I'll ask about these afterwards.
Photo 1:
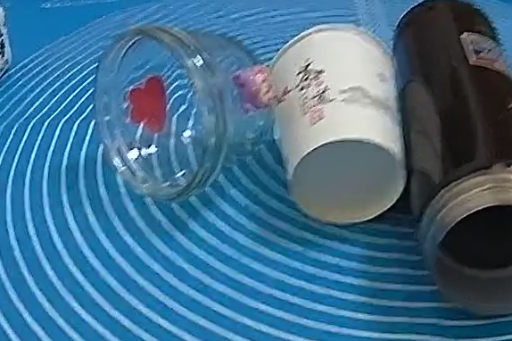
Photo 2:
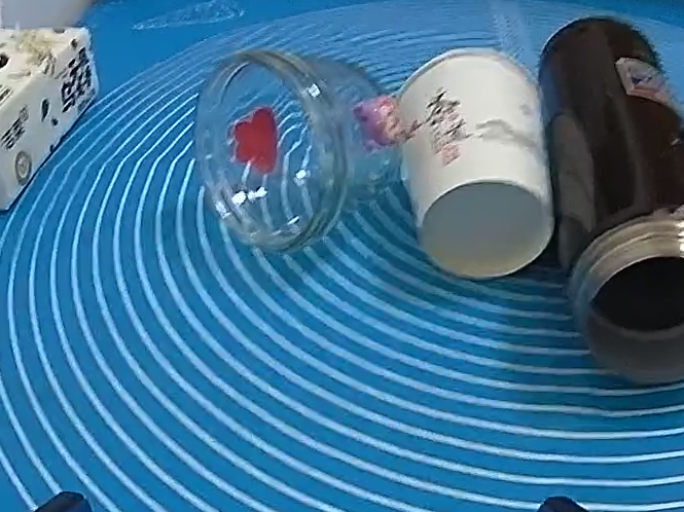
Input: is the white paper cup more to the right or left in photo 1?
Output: right
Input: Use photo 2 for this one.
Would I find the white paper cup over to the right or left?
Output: right
